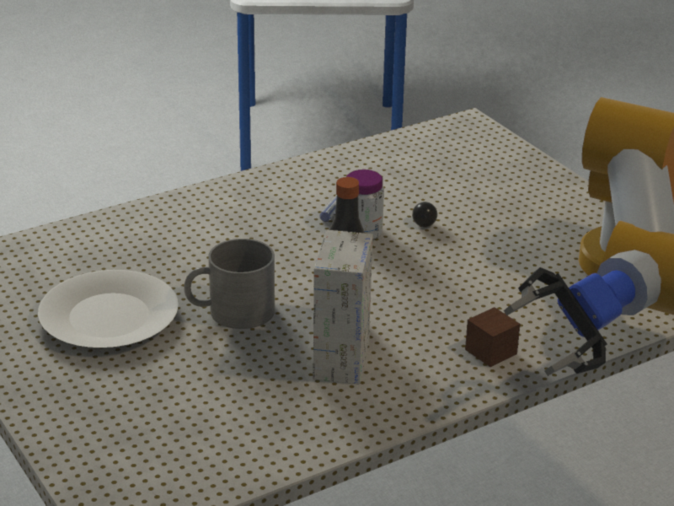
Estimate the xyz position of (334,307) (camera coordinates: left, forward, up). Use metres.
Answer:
(0.003, 1.838, -0.070)

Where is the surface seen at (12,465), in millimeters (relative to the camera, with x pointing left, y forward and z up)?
(604, 2665, -394)

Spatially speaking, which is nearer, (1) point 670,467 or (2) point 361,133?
(1) point 670,467

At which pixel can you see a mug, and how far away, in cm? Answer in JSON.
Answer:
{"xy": [238, 289], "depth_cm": 196.6}

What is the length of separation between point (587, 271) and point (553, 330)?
0.16 m

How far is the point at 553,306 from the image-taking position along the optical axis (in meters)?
2.06

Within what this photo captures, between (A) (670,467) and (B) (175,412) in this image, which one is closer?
(B) (175,412)

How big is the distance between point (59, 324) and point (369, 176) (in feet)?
1.71

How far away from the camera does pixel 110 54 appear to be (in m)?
4.25

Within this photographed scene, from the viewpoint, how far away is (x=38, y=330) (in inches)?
78.38

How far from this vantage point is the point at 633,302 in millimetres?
1851

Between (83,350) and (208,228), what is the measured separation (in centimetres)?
35.9

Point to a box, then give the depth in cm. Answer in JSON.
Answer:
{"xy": [342, 306], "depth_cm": 183.5}

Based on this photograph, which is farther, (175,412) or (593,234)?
(593,234)

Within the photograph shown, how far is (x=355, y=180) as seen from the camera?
1.89m

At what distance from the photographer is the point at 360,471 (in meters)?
1.78

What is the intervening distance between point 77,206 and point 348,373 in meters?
1.74

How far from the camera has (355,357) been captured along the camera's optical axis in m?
1.87

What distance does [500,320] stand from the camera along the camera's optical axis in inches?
76.33
